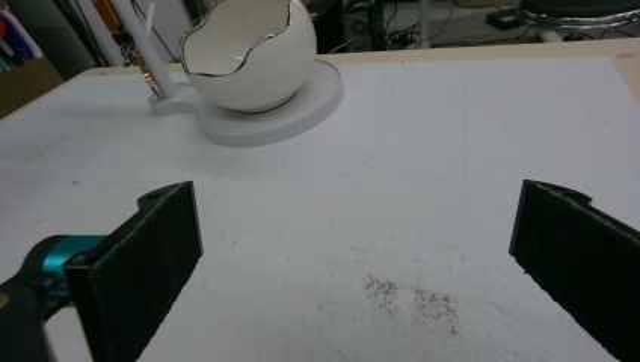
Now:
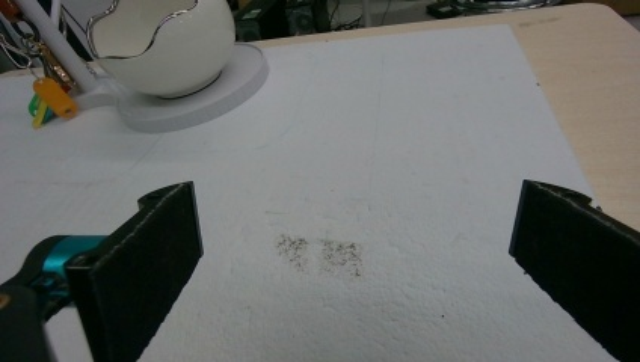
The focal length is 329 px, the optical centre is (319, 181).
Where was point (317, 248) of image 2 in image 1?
[408, 295]
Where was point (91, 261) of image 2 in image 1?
on the gripper
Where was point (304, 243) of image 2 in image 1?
[393, 288]
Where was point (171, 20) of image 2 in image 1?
[263, 43]
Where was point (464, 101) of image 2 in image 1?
[563, 145]
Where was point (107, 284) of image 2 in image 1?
on the gripper
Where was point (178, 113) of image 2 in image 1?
[258, 130]
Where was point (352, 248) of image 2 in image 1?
[446, 300]
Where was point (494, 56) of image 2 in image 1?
[596, 94]
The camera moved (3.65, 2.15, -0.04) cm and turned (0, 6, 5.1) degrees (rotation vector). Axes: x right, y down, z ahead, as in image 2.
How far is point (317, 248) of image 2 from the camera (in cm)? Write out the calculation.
Match in image 1: (408, 295)
Lens distortion: small
Without the rotation = (408, 295) rotated by (0, -6, -5.1) degrees = (381, 286)
Shift in x = 381 - 317 = 64 px
Pixels from centre = 381 - 319 = 62 px
Depth = (focal length * move right - pixels from centre * move ahead) / shift = (329 * 3.65 - 62 * (-0.04)) / 64 = (1200.85 - (-2.48)) / 64 = 1203.33 / 64 = 18.8 cm
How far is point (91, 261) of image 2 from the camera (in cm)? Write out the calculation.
Match in image 1: it moves with the camera, so can't triangulate
Estimated depth ≈ 5.5 cm
